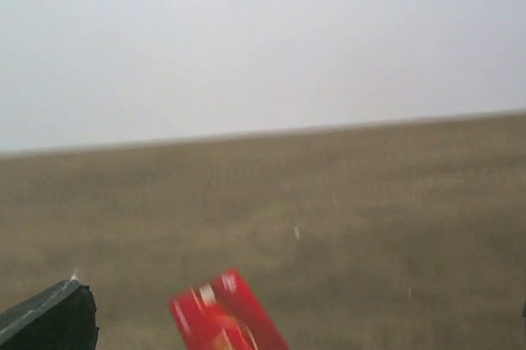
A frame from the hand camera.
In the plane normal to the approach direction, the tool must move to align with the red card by 5 cm to the left and 17 cm down.
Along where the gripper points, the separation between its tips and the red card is 14 cm.
